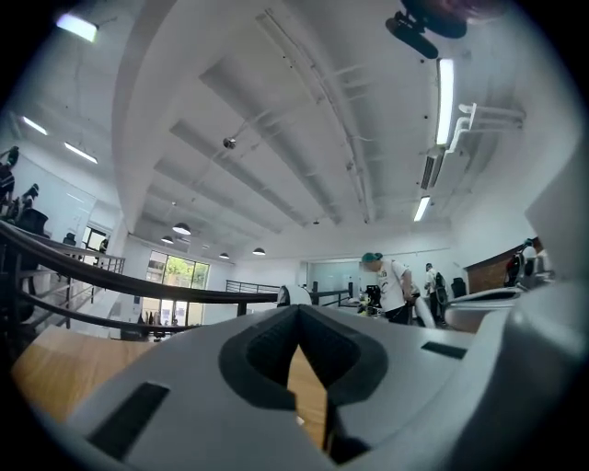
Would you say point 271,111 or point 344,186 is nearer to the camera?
point 271,111

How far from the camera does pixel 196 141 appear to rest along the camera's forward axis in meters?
2.268

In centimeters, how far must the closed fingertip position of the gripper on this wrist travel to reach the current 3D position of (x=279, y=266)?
581.0

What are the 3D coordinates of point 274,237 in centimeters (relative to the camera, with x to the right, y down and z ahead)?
(-84.5, 9.8, 635.1)

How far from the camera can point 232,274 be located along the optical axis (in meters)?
6.545

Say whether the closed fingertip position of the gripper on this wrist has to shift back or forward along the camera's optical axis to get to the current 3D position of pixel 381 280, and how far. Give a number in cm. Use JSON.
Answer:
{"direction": "forward", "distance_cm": 133.4}

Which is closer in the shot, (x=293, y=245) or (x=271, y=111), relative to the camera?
(x=271, y=111)

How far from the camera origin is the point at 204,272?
5970 millimetres

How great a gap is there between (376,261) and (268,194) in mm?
3404

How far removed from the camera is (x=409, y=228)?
3.723 meters

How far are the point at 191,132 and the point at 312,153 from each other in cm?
257.0

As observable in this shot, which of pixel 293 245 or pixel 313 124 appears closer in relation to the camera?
pixel 313 124

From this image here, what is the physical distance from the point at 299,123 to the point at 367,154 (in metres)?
1.369

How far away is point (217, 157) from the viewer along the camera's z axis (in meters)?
2.743

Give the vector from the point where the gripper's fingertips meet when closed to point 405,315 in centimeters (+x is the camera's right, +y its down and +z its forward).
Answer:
(119.2, 80.7, 101.0)

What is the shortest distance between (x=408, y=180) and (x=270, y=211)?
4261mm

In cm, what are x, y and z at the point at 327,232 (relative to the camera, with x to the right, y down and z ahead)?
(133.0, -13.3, 531.1)

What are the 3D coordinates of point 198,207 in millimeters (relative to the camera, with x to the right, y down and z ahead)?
(-3440, -1030, 4433)

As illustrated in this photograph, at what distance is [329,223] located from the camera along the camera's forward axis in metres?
5.303

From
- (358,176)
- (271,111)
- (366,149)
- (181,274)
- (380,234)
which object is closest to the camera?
(271,111)

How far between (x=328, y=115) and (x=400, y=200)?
303.4cm

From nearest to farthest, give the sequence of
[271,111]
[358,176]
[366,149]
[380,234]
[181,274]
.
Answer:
[271,111] → [366,149] → [358,176] → [380,234] → [181,274]

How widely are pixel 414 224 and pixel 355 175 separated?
9.820ft

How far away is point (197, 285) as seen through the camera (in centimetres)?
561.1

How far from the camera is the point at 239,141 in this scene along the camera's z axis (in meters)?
2.384

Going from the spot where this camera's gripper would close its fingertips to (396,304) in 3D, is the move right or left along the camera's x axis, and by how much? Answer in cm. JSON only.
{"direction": "right", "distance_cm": 110.8}

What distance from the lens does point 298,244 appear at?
5.710 meters
